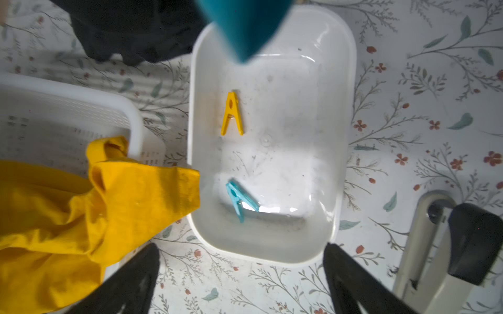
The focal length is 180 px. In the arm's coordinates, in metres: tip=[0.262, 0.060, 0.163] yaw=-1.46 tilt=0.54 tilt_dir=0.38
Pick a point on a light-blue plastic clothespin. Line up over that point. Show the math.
Light-blue plastic clothespin: pixel (239, 197)
Spot straight below the gripper: (262, 198)
Error right in the picture ~ -0.032 m
Error up in the picture ~ 0.002 m
Picture right, in the arm's axes = (cos(yaw), sin(yaw)) = (cos(-1.46), sin(-1.46)) = (0.111, -0.994)
Picture up, in the arm's axes = (-sin(yaw), cos(yaw)) = (0.994, 0.111)
Move = error right * picture right + error up * picture up = -0.032 * (0.111, -0.994) + 0.002 * (0.994, 0.111) = (-0.002, 0.032) m
Goal = tip + move = (0.262, 0.060) + (-0.002, 0.032) = (0.260, 0.092) m
Distance to move = sqrt((-0.002)**2 + 0.032**2) = 0.032 m
Lined up before moving (within 0.02 m)? 0.032 >= 0.02, so no
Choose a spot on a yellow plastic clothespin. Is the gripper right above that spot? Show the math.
Yellow plastic clothespin: pixel (230, 112)
Spot straight below the gripper: (262, 198)
Error right in the picture ~ -0.045 m
Error up in the picture ~ 0.114 m
Picture right, in the arm's axes = (cos(yaw), sin(yaw)) = (cos(-1.46), sin(-1.46)) = (0.111, -0.994)
Picture up, in the arm's axes = (-sin(yaw), cos(yaw)) = (0.994, 0.111)
Move = error right * picture right + error up * picture up = -0.045 * (0.111, -0.994) + 0.114 * (0.994, 0.111) = (0.108, 0.057) m
Goal = tip + move = (0.262, 0.060) + (0.108, 0.057) = (0.370, 0.117) m
Distance to move = sqrt(0.108**2 + 0.057**2) = 0.122 m
Lined up (within 0.02 m)? 0.122 >= 0.02, so no
